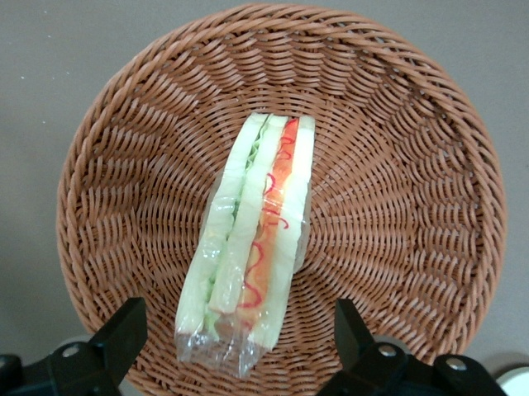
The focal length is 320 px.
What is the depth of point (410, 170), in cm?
24.2
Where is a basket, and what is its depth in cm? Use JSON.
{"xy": [412, 207], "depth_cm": 24.6}
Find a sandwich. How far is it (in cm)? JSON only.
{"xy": [255, 232], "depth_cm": 15.9}
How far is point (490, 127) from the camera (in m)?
0.249
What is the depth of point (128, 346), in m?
0.130
